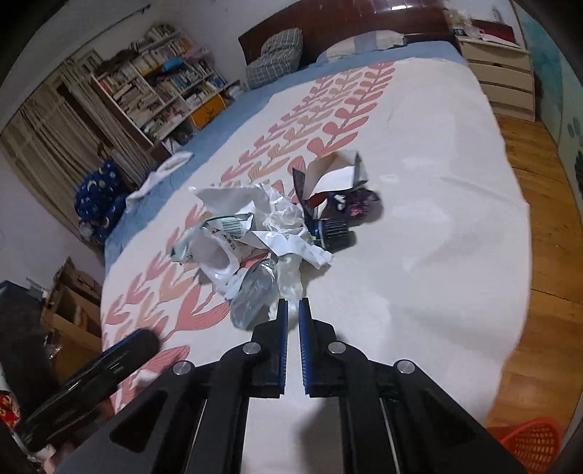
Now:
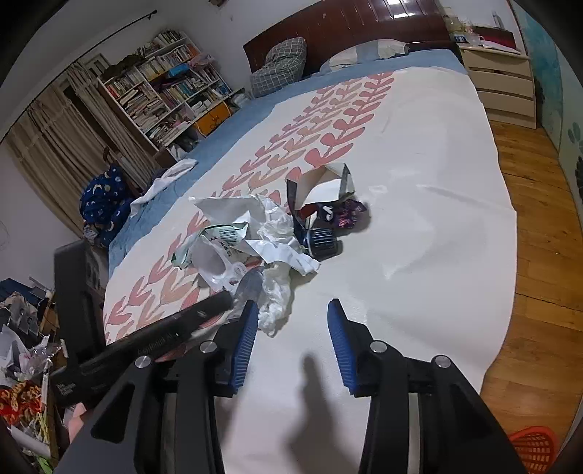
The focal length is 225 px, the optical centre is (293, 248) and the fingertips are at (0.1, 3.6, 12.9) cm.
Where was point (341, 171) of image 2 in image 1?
[353, 158]
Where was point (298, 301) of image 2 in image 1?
[312, 296]
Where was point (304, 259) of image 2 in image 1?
[316, 250]
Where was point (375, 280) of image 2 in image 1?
[393, 273]
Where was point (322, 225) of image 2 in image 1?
[332, 215]
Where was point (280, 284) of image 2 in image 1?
[292, 278]
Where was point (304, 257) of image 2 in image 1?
[316, 249]
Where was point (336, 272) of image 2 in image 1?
[351, 265]
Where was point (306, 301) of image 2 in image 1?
[322, 296]
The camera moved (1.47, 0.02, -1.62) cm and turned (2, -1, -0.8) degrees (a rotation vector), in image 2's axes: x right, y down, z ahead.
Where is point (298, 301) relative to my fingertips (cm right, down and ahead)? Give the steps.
In image 1: (312, 296)
Lens distortion: small
With the camera's turn undone = (312, 296) rotated by (-2, 1, 0.8) degrees = (315, 305)
Parallax in x = 315 − 298 = 17 px
Pixels from centre = 315 − 293 = 22 px
Depth = (focal length × move right − pixels from centre × move ahead) / parallax = (225 × 1.47 − 22 × (-1.62)) / 17 = (330.75 − (-35.64)) / 17 = 366.39 / 17 = 21.6 cm
Right of the camera = (x − centre x) × depth / focal length = (298 − 293) × 21.6 / 225 = 0.5 cm
Down from the camera = (y − centre y) × depth / focal length = (301 − 248) × 21.6 / 225 = 5.1 cm
From the fingertips = (right, down, depth) − fingertips = (0.5, 5.1, 21.6) − (0.1, 3.6, 12.9) = (0.4, 1.5, 8.7) cm
If I closed now, would that point be between the fingertips? no
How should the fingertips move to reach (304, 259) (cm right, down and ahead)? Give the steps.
In image 1: (316, 250)
Lens distortion: small
With the camera's turn undone = (316, 250) rotated by (-2, 1, 0.8) degrees = (320, 258)
Parallax in x = 320 − 304 = 16 px
Pixels from centre = 320 − 293 = 27 px
Depth = (focal length × move right − pixels from centre × move ahead) / parallax = (225 × 1.47 − 27 × (-1.62)) / 16 = (330.75 − (-43.74)) / 16 = 374.49 / 16 = 23.4 cm
Right of the camera = (x − centre x) × depth / focal length = (304 − 293) × 23.4 / 225 = 1.1 cm
Down from the camera = (y − centre y) × depth / focal length = (259 − 248) × 23.4 / 225 = 1.1 cm
From the fingertips = (right, down, depth) − fingertips = (1.1, 1.1, 23.4) − (0.1, 3.6, 12.9) = (1.0, -2.5, 10.5) cm
If I closed now, would that point be between the fingertips? no
